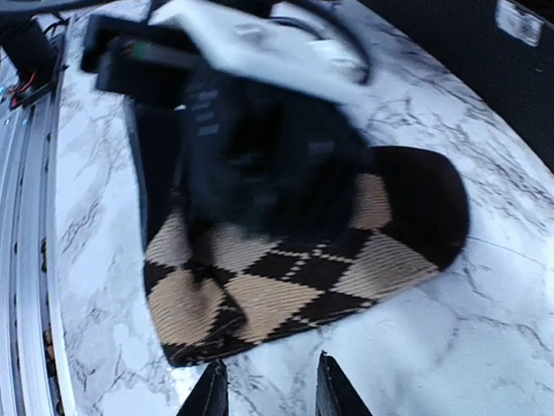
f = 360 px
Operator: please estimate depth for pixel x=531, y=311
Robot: Looks like 12.8 cm.
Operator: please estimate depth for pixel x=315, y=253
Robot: Looks like 15.8 cm.
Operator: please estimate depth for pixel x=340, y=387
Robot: Looks like 7.7 cm.
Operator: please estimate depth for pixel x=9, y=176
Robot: Looks like 25.8 cm.
